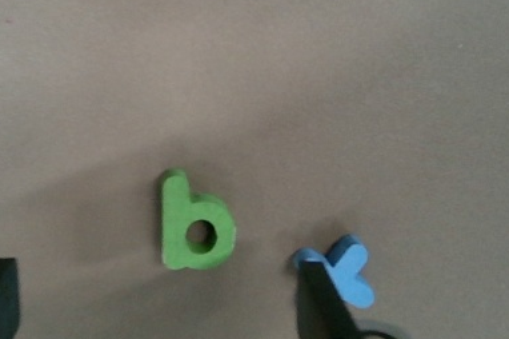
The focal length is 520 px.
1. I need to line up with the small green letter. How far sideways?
0.8cm right
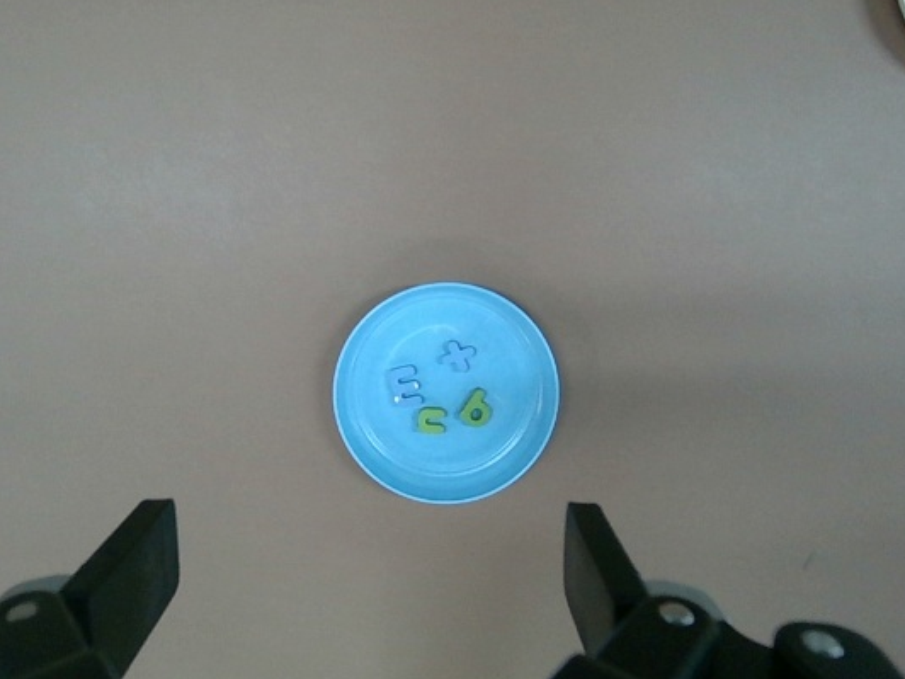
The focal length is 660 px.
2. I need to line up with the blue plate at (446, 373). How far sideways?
4.1cm right
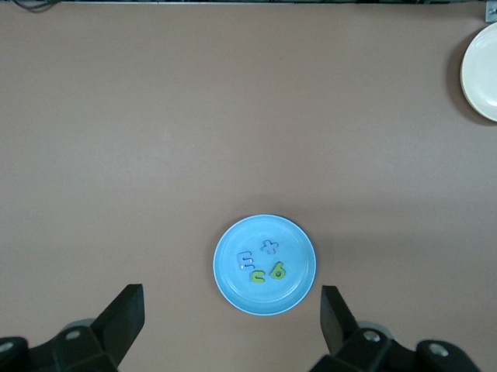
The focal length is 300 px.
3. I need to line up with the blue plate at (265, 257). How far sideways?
3.8cm right
